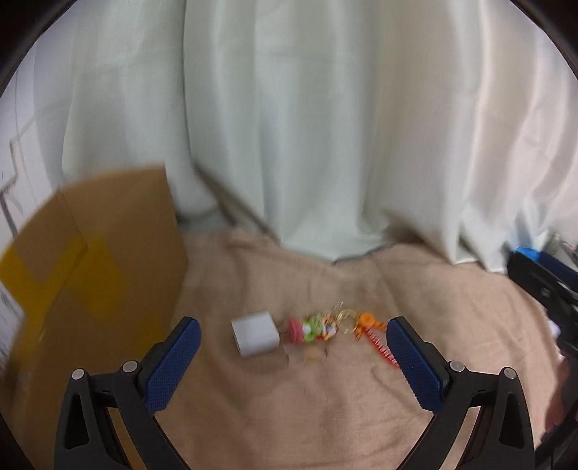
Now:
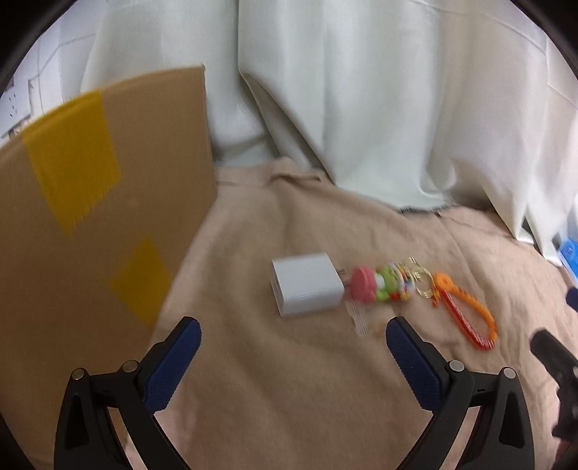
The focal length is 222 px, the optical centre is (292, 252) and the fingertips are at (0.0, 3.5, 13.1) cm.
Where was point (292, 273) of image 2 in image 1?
[245, 328]
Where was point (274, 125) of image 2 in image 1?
[226, 202]
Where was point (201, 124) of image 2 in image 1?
[168, 211]
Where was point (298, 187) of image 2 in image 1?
[249, 252]
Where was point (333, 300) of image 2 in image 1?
[274, 344]
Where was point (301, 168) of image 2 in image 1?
[252, 233]
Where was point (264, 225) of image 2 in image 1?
[226, 289]
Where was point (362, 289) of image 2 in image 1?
[293, 335]
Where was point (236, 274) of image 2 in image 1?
[209, 329]
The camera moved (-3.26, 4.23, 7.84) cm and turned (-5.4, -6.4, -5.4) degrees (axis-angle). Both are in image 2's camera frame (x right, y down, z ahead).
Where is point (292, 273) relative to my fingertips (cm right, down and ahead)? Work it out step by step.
Same point in image 1: (245, 328)
Lens distortion: too large to triangulate
Depth by eye ≈ 15.7 cm
Right of the camera = (x - centre x) × depth / focal length = (292 - 292) × 15.7 / 222 = 0.0 cm
Down from the camera = (y - centre y) × depth / focal length = (273 - 252) × 15.7 / 222 = 1.5 cm
Offset = (right, down, depth) - fingertips = (0.0, 1.5, 15.7) - (0.0, 3.5, 13.1) = (0.0, -2.0, 2.6) cm
If I closed now, would that point be between the fingertips? no
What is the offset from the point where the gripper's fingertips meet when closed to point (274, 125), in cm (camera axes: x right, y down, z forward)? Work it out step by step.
Same point in image 1: (226, 202)
Lens distortion: too large to triangulate
Depth by eye ≈ 24.0 cm
Right of the camera ≈ -2.3 cm
Down from the camera ≈ -15.6 cm
Offset = (right, down, depth) - fingertips = (-2.3, -15.6, 24.0) - (0.0, 3.5, 13.1) = (-2.3, -19.1, 10.9) cm
If I closed now, would that point be between the fingertips? no
